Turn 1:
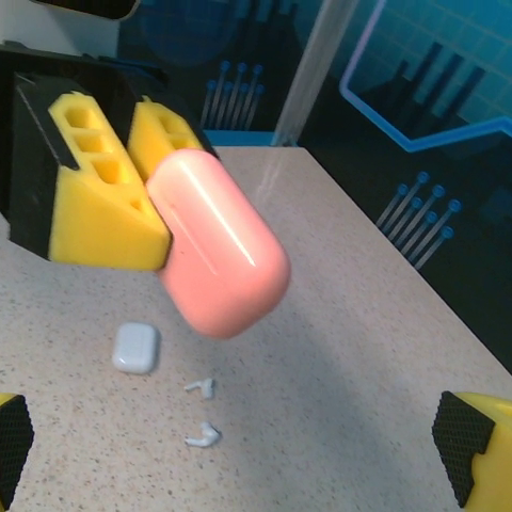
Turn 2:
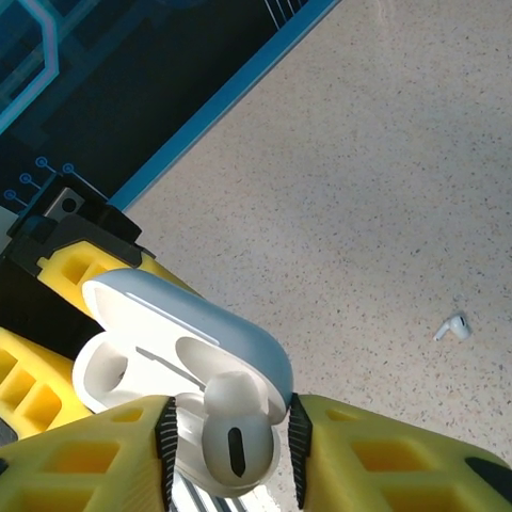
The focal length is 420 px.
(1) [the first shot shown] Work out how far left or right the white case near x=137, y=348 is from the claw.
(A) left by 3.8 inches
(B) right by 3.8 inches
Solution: (A)
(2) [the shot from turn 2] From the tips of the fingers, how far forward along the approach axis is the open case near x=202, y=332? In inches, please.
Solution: 0.2 inches
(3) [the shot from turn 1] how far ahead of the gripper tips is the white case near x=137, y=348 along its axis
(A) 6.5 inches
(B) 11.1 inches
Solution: (B)
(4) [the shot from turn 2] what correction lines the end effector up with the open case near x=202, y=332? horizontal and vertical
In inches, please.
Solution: Left by 0.3 inches, up by 0.7 inches
